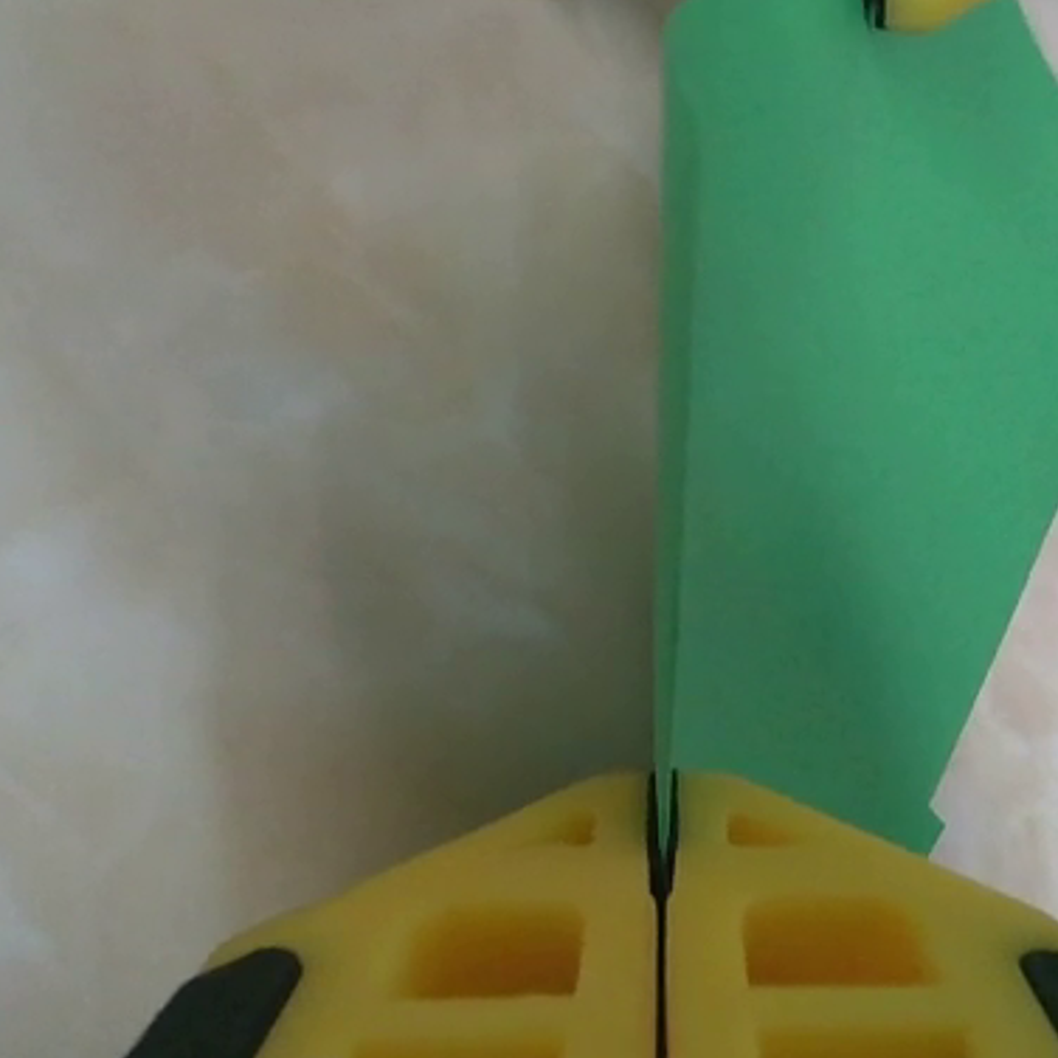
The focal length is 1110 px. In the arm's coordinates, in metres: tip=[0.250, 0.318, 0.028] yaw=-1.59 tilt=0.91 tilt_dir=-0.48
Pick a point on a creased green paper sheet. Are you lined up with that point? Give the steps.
Creased green paper sheet: pixel (848, 471)
Where the gripper would land, going straight down: (560, 827)
Error right in the picture ≈ 0.025 m
Error up in the picture ≈ 0.036 m
Picture right, in the arm's axes = (cos(yaw), sin(yaw)) = (cos(-1.59), sin(-1.59)) = (-0.019, -1.000)
Picture up, in the arm's axes = (-sin(yaw), cos(yaw)) = (1.000, -0.019)
Move = error right × picture right + error up × picture up = 0.025 × (-0.019, -1.000) + 0.036 × (1.000, -0.019) = (0.036, -0.026) m
Goal = tip + move = (0.250, 0.318) + (0.036, -0.026) = (0.286, 0.292) m
Distance to move = √(0.036² + (-0.026)²) = 0.044 m
Lined up (within 0.02 m)? 0.044 ≥ 0.02, so no
